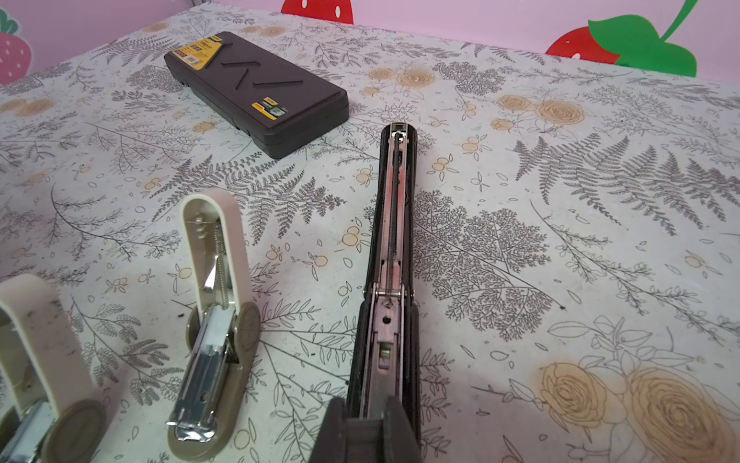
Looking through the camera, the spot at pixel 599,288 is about seven inches away.
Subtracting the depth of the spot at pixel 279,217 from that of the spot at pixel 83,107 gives five inches.
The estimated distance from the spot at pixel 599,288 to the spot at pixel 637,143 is six inches.
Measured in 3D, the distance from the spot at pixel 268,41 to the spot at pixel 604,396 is twenty inches.
